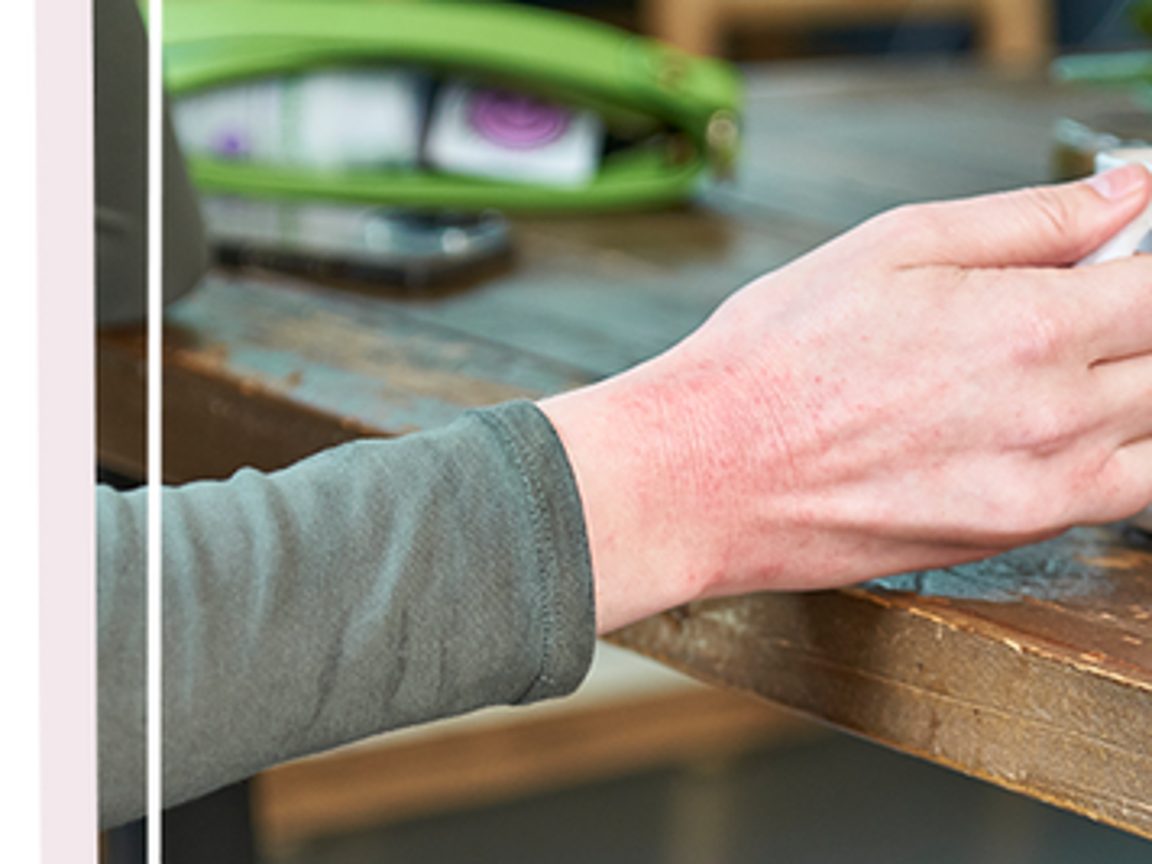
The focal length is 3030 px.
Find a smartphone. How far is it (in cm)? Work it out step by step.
Position in the image: (360, 241)
Endpoints: (208, 231), (516, 254)
Apparent size = √((516 - 208)² + (254 - 231)²) = 309 px
Physical size ≈ 11.3 cm
Distance from the camera = focal length × physical size / apparent size = 3030 × 11.3 / 309 = 110.8 cm
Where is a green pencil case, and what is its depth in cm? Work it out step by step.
Position in the image: (467, 50)
Endpoints: (163, 50), (739, 127)
Apparent size = √((739 - 163)² + (127 - 50)²) = 581 px
Physical size ≈ 23.8 cm
Distance from the camera = focal length × physical size / apparent size = 3030 × 23.8 / 581 = 124.1 cm
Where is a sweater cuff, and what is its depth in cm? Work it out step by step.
Position in the image: (551, 548)
Endpoints: (525, 402), (574, 690)
Apparent size = √((574 - 525)² + (690 - 402)²) = 292 px
Physical size ≈ 7.6 cm
Distance from the camera = focal length × physical size / apparent size = 3030 × 7.6 / 292 = 78.9 cm
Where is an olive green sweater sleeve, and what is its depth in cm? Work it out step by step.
Position in the image: (338, 603)
Endpoints: (105, 687), (577, 519)
Apparent size = √((577 - 105)² + (687 - 519)²) = 501 px
Physical size ≈ 12.8 cm
Distance from the camera = focal length × physical size / apparent size = 3030 × 12.8 / 501 = 77.4 cm
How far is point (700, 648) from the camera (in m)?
0.851
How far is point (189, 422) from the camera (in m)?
0.968
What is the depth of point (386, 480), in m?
0.782
